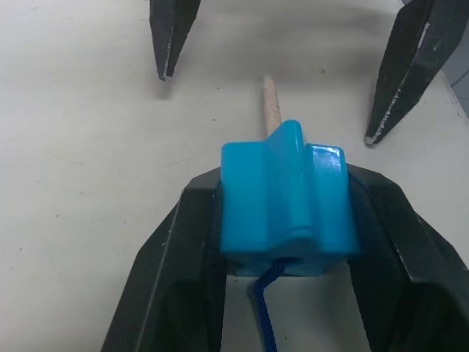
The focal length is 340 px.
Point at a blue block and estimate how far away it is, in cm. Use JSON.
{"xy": [285, 202], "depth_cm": 7.0}
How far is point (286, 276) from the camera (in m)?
0.088
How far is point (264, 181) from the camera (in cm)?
7.9
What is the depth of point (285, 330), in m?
0.084
